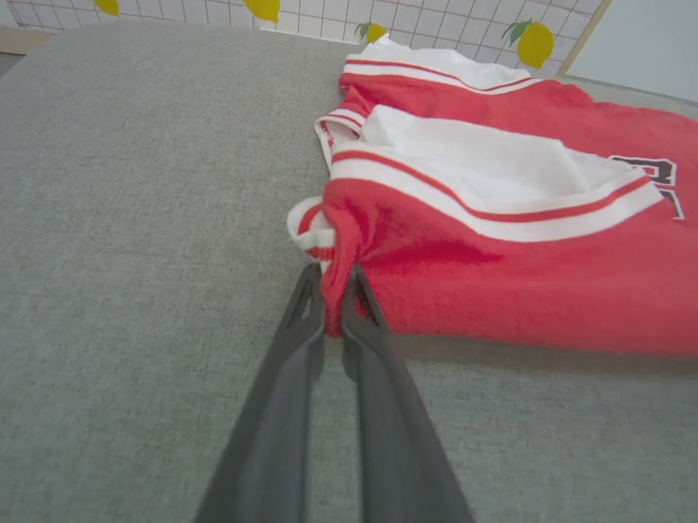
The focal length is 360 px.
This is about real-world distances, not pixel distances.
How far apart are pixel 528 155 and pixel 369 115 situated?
0.100 m

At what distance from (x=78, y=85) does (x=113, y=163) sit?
10.3cm

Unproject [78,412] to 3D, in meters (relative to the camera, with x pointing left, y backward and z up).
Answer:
(0.099, -0.122, -0.056)

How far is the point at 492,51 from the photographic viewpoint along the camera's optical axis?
0.782 meters

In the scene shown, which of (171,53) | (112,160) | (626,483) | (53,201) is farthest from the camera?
(171,53)

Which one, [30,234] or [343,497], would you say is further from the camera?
[30,234]

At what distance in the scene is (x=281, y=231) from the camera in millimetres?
180

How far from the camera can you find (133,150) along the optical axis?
0.200 meters

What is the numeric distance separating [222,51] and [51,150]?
0.514 ft

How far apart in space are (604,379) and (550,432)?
0.039 metres

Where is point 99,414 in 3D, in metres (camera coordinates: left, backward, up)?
(0.092, -0.124, -0.057)

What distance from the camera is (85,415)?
12.2cm

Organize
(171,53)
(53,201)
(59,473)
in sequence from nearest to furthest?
1. (59,473)
2. (53,201)
3. (171,53)

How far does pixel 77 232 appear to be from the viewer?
6.43 inches

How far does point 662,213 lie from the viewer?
7.91 inches

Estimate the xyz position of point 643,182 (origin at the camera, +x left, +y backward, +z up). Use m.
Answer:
(-0.157, -0.197, 0.042)

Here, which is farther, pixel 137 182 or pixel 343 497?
pixel 137 182

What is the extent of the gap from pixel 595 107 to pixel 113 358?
0.355m

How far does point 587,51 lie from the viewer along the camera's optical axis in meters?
0.921

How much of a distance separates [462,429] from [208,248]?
136 mm

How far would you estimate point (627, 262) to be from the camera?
6.80 inches

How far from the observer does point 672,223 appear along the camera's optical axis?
0.659 ft

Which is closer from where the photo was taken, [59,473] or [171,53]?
[59,473]
